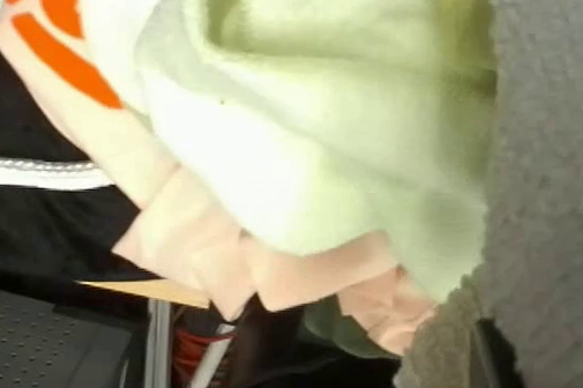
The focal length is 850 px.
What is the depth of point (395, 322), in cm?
33.3
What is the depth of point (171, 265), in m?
0.383
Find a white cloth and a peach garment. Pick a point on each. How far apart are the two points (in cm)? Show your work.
White cloth: pixel (313, 109), depth ~ 24.6 cm
Peach garment: pixel (185, 241), depth ~ 37.1 cm
Offset in the image plane ~ 7.5 cm
Depth offset = 37.1 - 24.6 = 12.5 cm
Distance = sqrt(offset in the image plane**2 + depth offset**2) = sqrt(7.5**2 + 12.5**2) = 14.6 cm
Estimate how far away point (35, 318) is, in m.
1.420
